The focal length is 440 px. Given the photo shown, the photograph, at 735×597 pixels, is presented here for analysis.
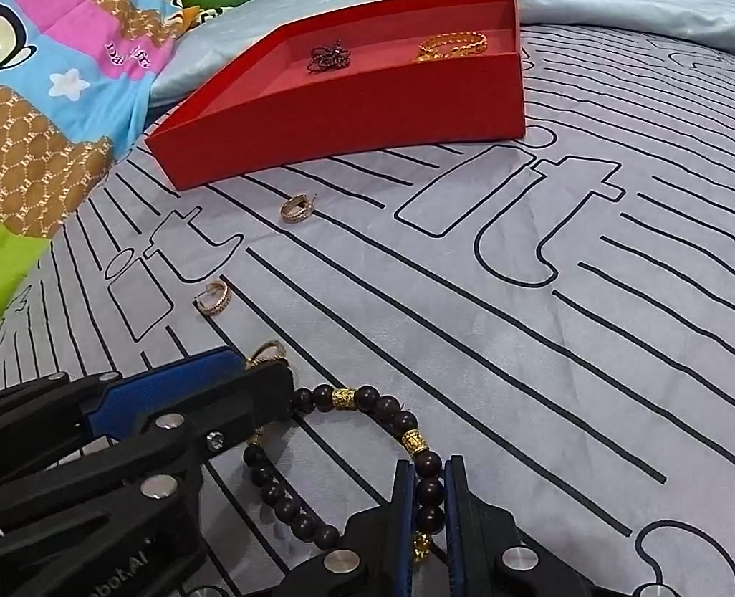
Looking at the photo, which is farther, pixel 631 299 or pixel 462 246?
pixel 462 246

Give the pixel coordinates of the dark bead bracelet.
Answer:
(372, 401)

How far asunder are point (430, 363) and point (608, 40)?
1.176 ft

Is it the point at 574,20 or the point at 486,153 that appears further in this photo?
the point at 574,20

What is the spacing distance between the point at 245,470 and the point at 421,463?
0.209 ft

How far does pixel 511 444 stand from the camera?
120 mm

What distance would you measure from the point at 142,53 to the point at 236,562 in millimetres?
720

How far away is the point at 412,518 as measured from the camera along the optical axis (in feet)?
0.290

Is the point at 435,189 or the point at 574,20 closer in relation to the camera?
the point at 435,189

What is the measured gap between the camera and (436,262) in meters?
0.176

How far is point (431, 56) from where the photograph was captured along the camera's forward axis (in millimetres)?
322

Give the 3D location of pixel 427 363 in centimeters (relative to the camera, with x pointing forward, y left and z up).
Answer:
(14.8, -2.0, -2.2)

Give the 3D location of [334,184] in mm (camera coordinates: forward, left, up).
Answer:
(235, 18, 62)

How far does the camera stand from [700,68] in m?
0.252

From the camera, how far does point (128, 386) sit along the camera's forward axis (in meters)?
0.120

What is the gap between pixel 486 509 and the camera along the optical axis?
0.270ft

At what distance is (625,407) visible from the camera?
0.377ft

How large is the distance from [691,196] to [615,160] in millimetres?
43
